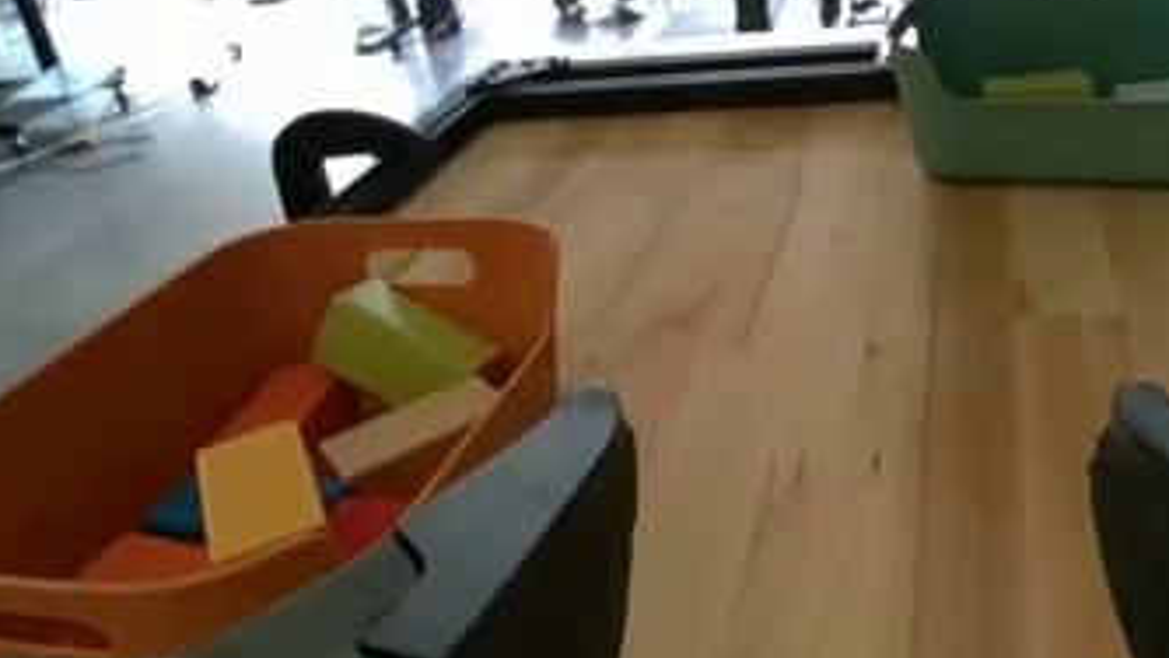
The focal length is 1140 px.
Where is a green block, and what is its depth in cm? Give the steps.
Pixel: (390, 348)
Opposite edges: (331, 312), (452, 382)
Span in pixels = √((452 − 331)² + (382 − 312)²) = 140 px
Actual span ≈ 5.1 cm
Distance from the camera = focal length × actual span ÷ span in pixels = 1140 × 5.1 ÷ 140 = 41.5 cm
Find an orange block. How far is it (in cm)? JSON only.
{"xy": [260, 505], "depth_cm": 30.1}
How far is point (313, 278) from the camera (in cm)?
43.5
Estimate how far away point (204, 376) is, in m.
0.41
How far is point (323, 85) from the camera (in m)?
3.19
